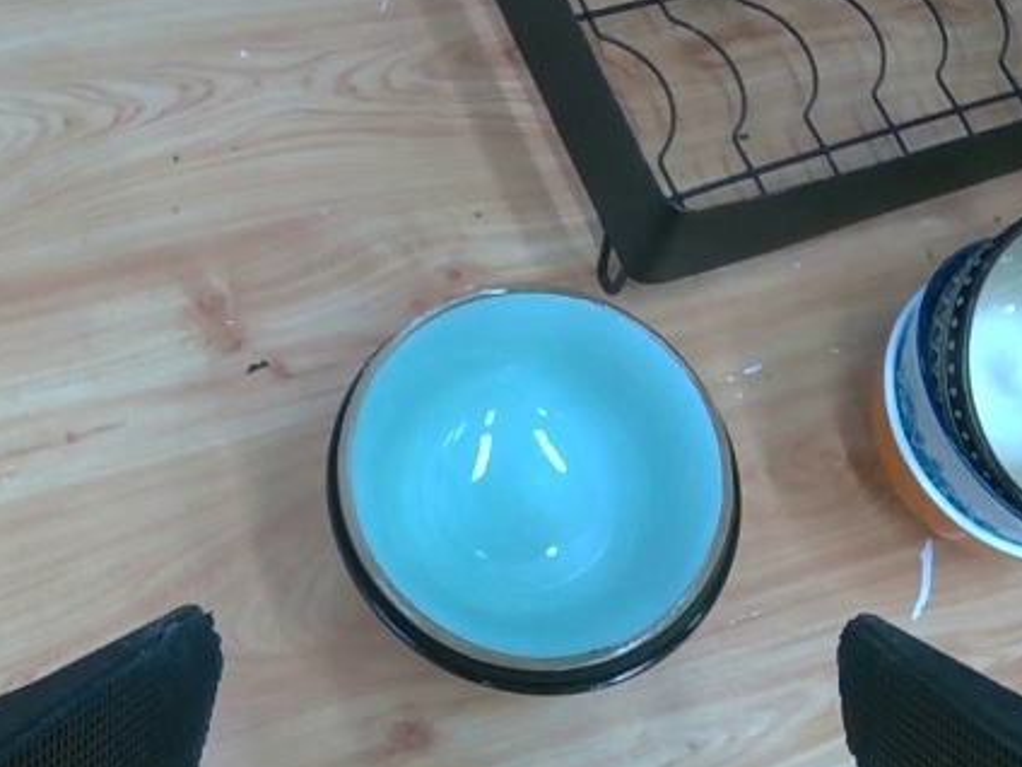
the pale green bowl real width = 124 millimetres
